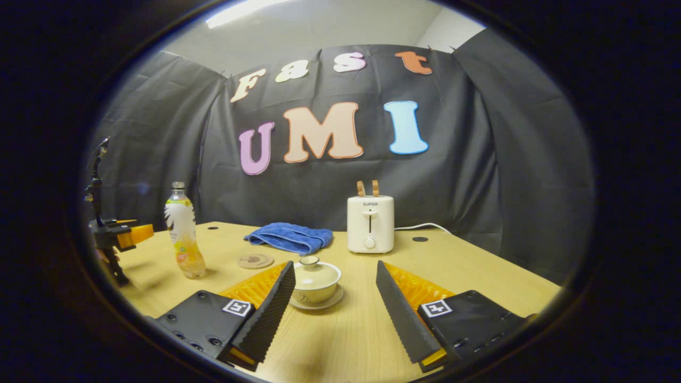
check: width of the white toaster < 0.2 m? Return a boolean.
true
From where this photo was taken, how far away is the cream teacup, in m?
approximately 0.222 m
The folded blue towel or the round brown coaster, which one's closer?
the round brown coaster
